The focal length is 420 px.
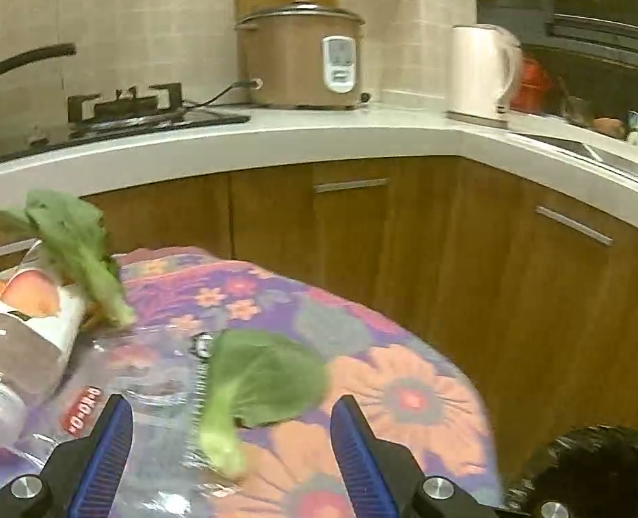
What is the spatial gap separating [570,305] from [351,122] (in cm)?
47.6

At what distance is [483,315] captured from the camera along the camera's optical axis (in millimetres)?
798

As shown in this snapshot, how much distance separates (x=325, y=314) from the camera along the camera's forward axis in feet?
1.085

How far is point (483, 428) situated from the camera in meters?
0.240

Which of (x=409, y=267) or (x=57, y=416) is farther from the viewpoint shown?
(x=409, y=267)

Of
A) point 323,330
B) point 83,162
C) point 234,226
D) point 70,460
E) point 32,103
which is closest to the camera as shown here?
point 70,460

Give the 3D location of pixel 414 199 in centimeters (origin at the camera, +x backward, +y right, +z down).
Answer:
(-76.5, 17.8, -11.1)

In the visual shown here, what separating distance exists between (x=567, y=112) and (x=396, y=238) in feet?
2.655

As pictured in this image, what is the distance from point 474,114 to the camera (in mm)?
907

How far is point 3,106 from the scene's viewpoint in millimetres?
751

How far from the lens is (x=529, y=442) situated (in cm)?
71.3

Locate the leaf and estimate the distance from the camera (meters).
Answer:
(260,383), 0.237 meters

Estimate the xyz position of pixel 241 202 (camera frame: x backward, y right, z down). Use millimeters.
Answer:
(-578, -107, -80)

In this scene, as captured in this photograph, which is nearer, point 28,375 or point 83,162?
point 28,375

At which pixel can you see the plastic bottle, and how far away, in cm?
(25, 349), 18.6 cm

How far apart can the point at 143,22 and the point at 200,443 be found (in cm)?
105.0

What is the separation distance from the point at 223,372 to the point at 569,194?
60.6cm

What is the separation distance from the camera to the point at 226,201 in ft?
1.850

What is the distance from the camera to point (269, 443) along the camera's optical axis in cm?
21.3
